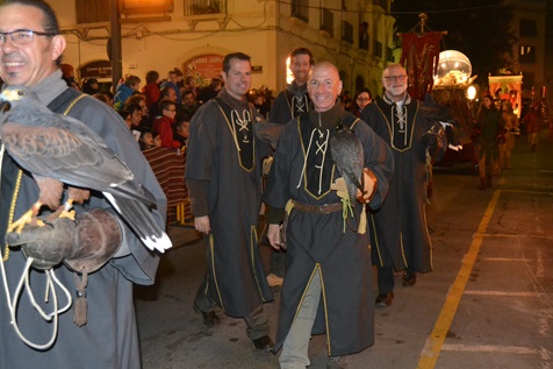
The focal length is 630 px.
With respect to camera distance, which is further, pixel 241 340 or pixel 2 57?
pixel 241 340

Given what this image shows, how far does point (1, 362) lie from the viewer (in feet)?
7.12

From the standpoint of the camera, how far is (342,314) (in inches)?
175

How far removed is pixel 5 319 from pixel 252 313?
121 inches

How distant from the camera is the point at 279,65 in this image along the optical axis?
2188cm

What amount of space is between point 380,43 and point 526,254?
1272 inches

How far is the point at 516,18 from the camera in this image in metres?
74.5

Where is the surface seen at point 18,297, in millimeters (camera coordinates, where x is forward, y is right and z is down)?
(2136, -889, 387)

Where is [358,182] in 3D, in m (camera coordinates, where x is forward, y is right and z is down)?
(4.22, 0.54, -0.02)

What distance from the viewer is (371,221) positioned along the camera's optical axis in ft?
21.6

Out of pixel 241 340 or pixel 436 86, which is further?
pixel 436 86

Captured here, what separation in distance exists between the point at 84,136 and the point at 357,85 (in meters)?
33.5

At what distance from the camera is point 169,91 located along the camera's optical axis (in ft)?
37.8

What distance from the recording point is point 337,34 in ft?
98.5

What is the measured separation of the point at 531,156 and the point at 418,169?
2101 centimetres

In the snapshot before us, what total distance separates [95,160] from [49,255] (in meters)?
0.35

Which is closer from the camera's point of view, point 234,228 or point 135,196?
point 135,196

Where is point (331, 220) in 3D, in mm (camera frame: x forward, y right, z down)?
(4443, 386, 253)

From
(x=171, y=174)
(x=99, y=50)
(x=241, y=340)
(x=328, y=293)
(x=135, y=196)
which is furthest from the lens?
(x=99, y=50)

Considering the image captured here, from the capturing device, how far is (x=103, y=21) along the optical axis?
22819mm

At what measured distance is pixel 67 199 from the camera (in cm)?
220

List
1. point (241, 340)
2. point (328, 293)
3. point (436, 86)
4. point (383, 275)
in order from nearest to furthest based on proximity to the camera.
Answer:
point (328, 293) → point (241, 340) → point (383, 275) → point (436, 86)

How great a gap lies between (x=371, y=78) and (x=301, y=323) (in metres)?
34.3
